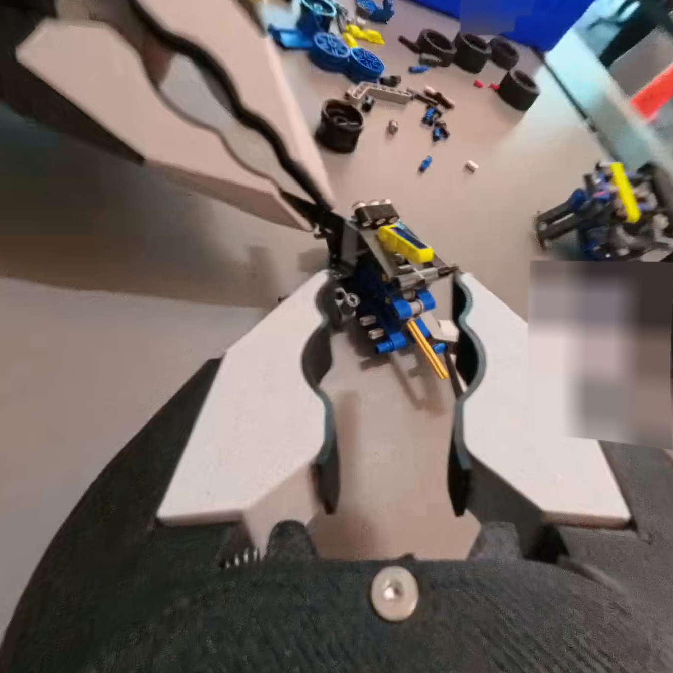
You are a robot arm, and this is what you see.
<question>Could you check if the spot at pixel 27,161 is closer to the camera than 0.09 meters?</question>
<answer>No.</answer>
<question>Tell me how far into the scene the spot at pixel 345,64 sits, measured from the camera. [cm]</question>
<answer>About 32.3 centimeters.</answer>
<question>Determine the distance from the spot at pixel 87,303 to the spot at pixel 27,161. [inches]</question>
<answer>About 3.3 inches.</answer>
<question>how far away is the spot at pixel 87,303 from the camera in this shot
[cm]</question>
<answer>About 18.4 centimeters.</answer>
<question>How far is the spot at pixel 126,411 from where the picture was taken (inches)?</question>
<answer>About 6.7 inches.</answer>
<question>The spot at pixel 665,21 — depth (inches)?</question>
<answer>About 54.3 inches.</answer>
